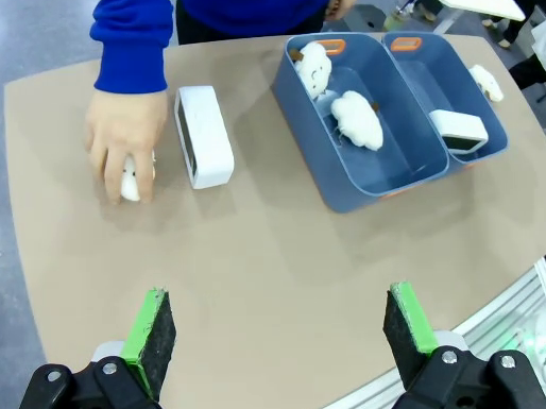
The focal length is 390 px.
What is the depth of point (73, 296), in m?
0.413
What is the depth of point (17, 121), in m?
0.466
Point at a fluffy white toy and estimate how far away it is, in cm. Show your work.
Location: (359, 124)
Edge pixels: (344, 95), (371, 150)
Size in the image = √((371 − 344)² + (150 − 95)²) = 61 px
True size ≈ 10.0 cm
Depth = focal length × true size / size in the image = 390 × 10.0 / 61 = 63.9 cm
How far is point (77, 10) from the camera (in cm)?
159.3
